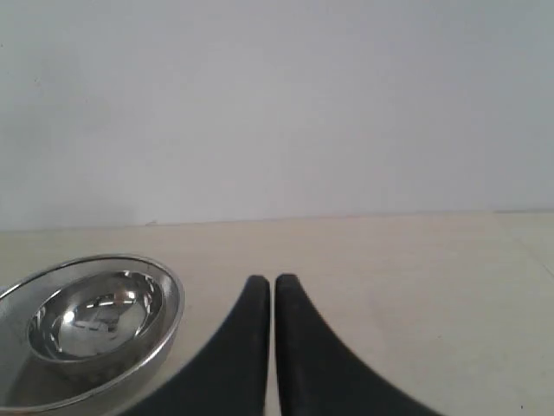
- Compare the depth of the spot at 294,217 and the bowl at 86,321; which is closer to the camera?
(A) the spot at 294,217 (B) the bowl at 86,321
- (B)
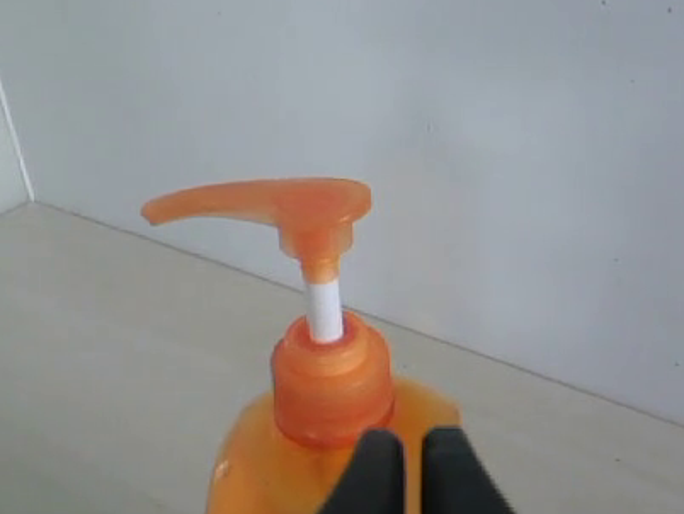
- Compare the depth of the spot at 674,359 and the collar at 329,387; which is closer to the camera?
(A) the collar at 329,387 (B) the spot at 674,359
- (A)
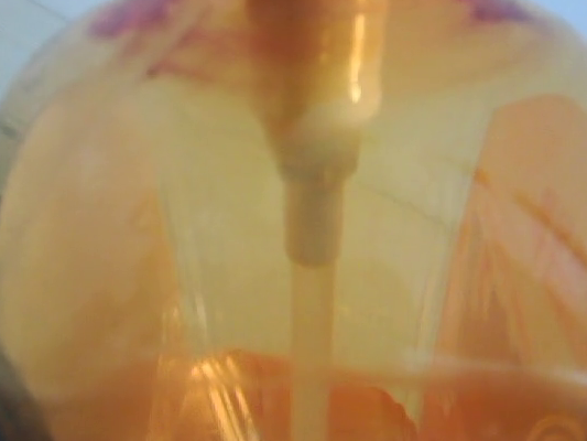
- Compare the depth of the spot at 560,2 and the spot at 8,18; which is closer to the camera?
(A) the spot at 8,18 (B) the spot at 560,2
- (B)
